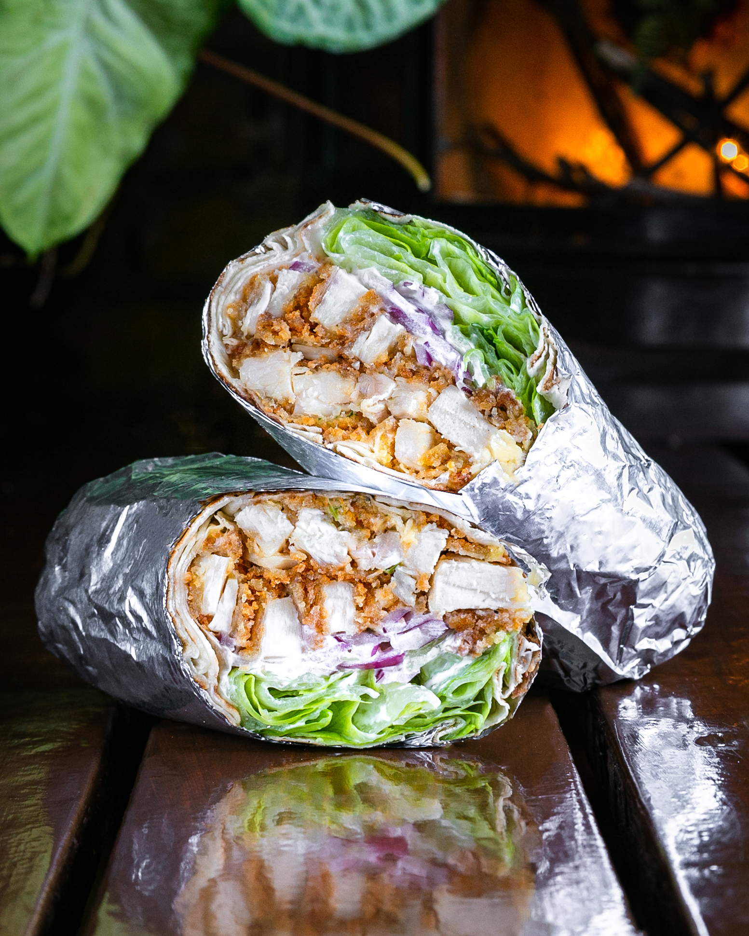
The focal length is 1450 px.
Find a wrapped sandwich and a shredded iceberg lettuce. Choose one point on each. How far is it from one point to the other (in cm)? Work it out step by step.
Wrapped sandwich: at (461, 419), depth ≈ 37.6 cm
Shredded iceberg lettuce: at (378, 704), depth ≈ 38.4 cm
Gap across the image ≈ 7.8 cm
Depth gap = 38.4 - 37.6 = 0.8 cm
Total distance = sqrt(gap across the image^2 + depth gap^2) = sqrt(7.8^2 + 0.8^2) = 7.8 cm
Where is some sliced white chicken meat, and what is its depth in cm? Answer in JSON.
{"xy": [473, 431], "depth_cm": 37.4}
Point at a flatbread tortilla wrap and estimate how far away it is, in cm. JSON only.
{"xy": [287, 605], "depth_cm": 38.6}
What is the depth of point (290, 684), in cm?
38.2
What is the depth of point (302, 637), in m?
0.385
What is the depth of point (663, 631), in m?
0.403
